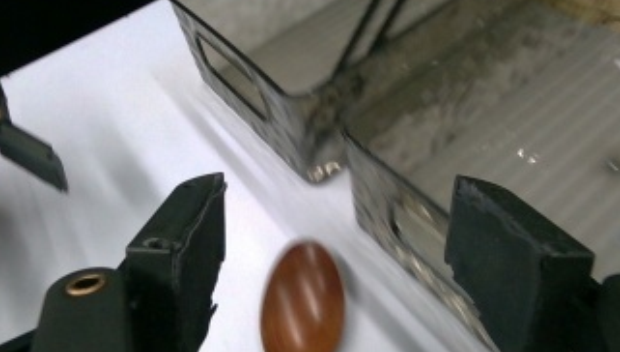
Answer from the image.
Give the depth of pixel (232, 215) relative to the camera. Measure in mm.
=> ~258 millimeters
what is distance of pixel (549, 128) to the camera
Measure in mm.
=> ~259 millimeters
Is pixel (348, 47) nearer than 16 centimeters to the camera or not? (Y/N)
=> N
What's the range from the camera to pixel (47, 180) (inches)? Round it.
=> ~8 inches
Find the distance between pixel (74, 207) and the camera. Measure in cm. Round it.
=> ~28 centimeters
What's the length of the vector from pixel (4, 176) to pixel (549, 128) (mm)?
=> ~383 millimeters
